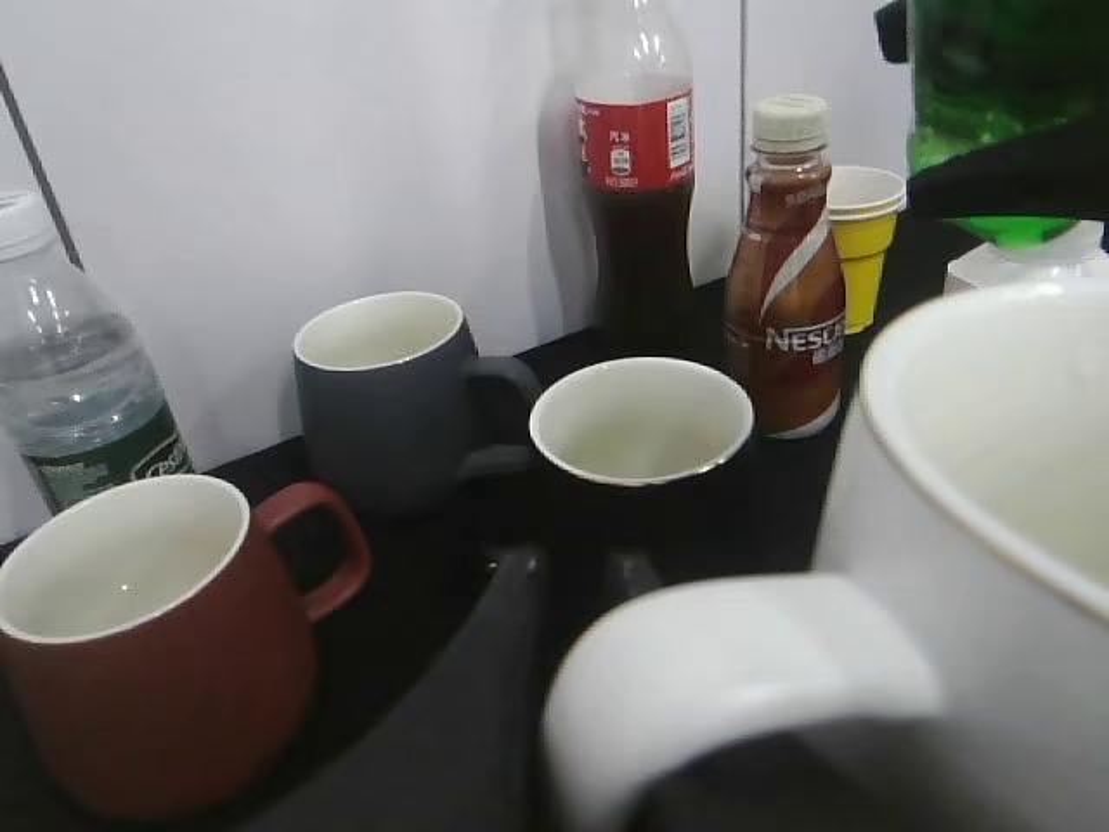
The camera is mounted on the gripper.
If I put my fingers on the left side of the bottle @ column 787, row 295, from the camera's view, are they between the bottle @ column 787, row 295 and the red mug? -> Yes
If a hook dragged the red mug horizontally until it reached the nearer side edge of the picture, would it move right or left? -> Left
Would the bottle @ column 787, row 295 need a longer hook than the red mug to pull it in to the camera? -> Yes
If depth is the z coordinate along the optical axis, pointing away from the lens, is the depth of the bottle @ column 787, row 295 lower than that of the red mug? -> No
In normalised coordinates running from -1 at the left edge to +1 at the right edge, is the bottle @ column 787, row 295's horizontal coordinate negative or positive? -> Positive
